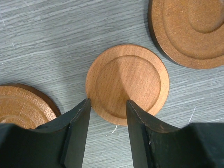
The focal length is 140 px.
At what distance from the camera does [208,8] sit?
13.0 cm

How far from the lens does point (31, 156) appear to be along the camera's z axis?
1.79 inches

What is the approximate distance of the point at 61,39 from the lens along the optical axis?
14.0 centimetres

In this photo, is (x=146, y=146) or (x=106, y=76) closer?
(x=146, y=146)

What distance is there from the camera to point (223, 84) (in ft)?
0.506

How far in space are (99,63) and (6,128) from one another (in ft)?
0.365

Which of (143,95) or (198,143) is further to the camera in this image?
(143,95)

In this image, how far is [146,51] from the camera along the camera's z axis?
137mm

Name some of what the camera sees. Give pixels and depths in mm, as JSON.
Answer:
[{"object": "light wooden coaster", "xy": [128, 78], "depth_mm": 144}]

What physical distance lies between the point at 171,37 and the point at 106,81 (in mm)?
77

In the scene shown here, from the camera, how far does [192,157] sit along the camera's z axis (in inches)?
1.43

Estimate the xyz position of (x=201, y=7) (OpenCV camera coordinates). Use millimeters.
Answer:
(87, -74, 129)

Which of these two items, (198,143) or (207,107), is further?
(207,107)

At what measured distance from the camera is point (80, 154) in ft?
0.334

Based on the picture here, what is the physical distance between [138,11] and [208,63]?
8.7 centimetres

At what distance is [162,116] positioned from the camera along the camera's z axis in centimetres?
16.3

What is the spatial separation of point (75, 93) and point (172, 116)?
11.7 centimetres

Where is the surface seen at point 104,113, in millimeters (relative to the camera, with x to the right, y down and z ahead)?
(-6, 31, 153)
